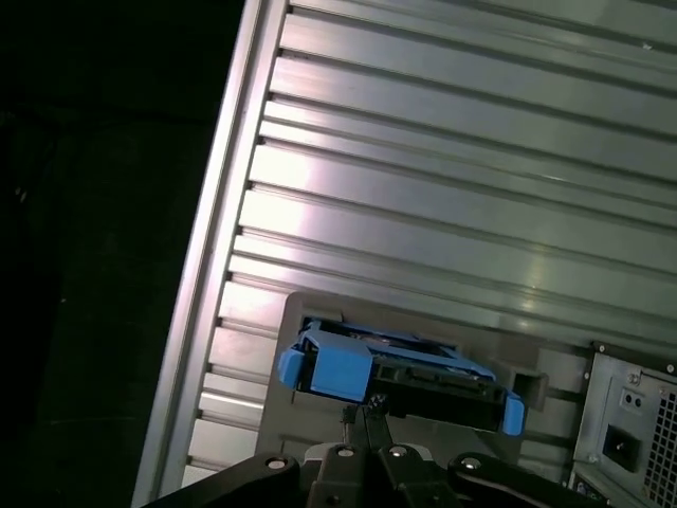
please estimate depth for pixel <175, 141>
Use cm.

118.2

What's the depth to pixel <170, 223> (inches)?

46.4

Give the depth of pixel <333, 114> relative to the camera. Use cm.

36.2

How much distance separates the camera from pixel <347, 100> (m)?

0.363

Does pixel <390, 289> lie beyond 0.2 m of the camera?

Yes

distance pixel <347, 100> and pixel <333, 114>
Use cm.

1.8

